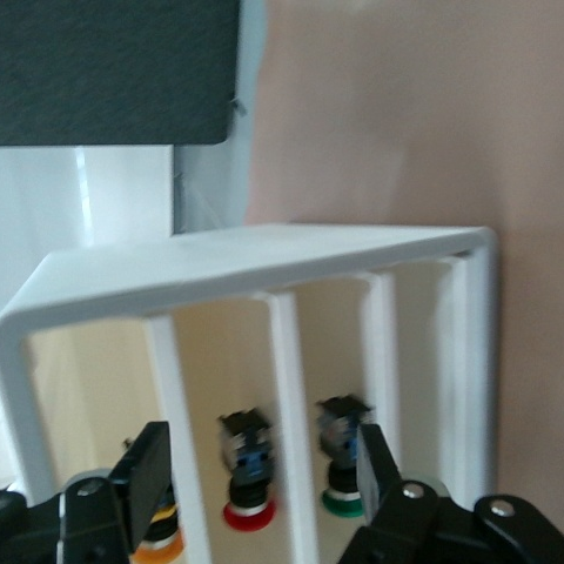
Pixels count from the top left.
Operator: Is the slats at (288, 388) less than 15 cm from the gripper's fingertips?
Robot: yes
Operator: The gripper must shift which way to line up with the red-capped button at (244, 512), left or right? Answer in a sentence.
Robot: Aligning the TCP with the red-capped button at (244, 512) requires a shift to the left.
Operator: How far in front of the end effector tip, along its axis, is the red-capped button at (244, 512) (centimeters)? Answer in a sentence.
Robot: To be level with the red-capped button at (244, 512), the gripper must still advance 15.1 cm.
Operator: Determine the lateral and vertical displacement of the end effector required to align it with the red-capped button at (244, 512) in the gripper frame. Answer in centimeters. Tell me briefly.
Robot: Move 2.3 cm left and 11.3 cm down.
